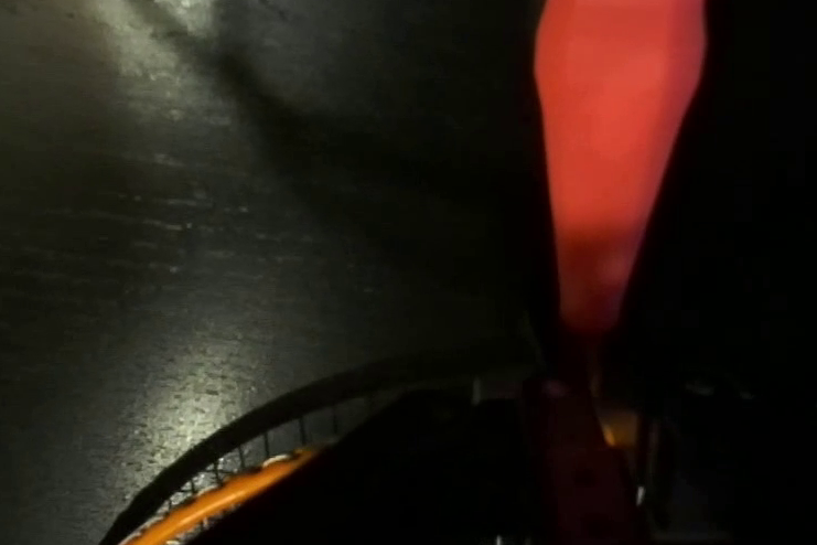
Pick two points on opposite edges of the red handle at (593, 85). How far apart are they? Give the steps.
Real size ≈ 2.6 cm
Endpoints: (538, 80), (692, 96)
Size in the image = √((692 - 538)² + (96 - 80)²) = 155 px
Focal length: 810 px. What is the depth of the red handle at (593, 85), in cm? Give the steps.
Distance from the camera = focal length · real size / size in the image = 810 · 2.6 / 155 = 13.6 cm
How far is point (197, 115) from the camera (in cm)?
16.0
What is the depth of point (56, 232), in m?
0.175
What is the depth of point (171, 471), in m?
0.205
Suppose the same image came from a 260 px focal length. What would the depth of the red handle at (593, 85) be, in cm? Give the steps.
Distance from the camera = focal length · real size / size in the image = 260 · 2.6 / 155 = 4.4 cm
